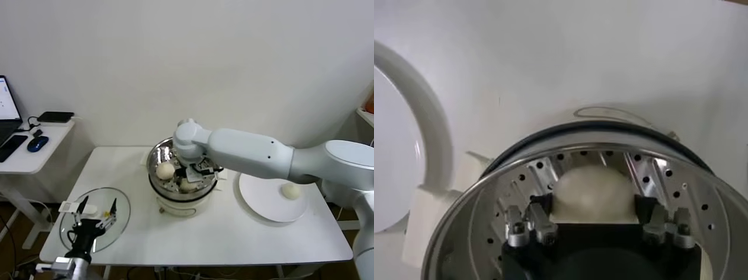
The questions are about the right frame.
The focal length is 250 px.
farther from camera (the point at <519, 60> vs the cream-white steamed baozi at <593, 191>) - the point at <519, 60>
Distance (the cream-white steamed baozi at <593, 191>, the point at <652, 112>) - 209 millimeters
the point at <558, 157> depth (from camera) - 247 millimeters
range the point at <505, 186> to the point at <634, 68> - 240 millimeters
the point at <634, 68> z distance from camera - 352 millimeters
depth at the point at <408, 64> - 379 millimeters
the point at <652, 112> range from camera - 368 millimeters
viewer distance to the point at <505, 186> - 261 millimeters
